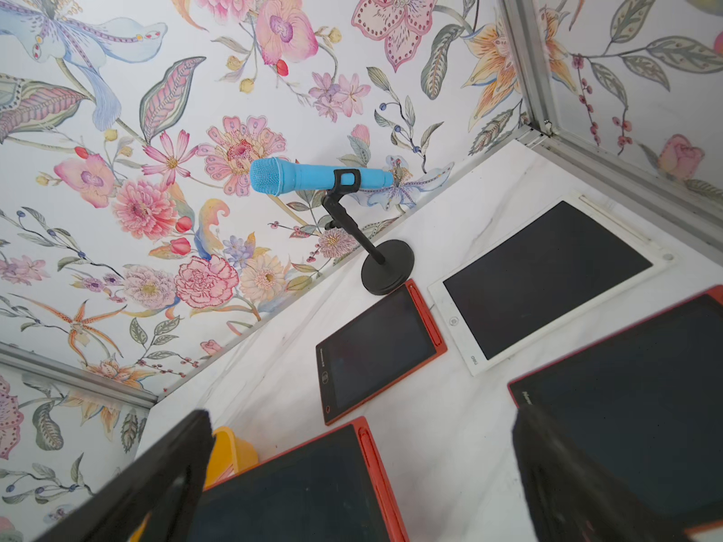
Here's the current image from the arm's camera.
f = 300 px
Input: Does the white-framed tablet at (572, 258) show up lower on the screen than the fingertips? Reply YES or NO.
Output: NO.
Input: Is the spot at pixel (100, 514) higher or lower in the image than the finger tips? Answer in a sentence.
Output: In the image, the spot at pixel (100, 514) appears lower than the finger tips.
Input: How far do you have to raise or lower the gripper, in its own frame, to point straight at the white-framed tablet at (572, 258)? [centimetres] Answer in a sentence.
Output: For the arm to point straight at the white-framed tablet at (572, 258), its up/down shift in the gripper frame is 8.6 centimeters down.
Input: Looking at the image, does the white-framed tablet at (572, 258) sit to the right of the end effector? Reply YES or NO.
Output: YES
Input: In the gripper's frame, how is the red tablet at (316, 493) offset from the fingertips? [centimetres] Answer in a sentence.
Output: The fingertips will meet the red tablet at (316, 493) after a gripper-frame move of 4.5 centimeters left, 24.5 centimeters down and 11.2 centimeters forward.
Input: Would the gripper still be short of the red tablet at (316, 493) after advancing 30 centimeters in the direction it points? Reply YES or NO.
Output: NO
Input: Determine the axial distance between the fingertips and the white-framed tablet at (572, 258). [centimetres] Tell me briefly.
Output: Close to 29.3 centimeters.
